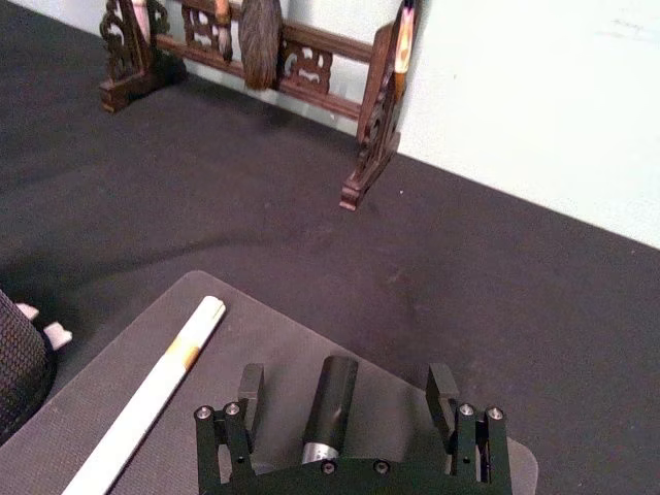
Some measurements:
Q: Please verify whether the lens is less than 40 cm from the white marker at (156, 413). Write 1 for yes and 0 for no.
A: 1
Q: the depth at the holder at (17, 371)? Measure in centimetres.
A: about 18.8 cm
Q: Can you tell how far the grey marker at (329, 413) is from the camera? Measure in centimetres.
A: about 19.5 cm
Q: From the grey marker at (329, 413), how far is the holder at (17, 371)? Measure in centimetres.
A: about 14.7 cm
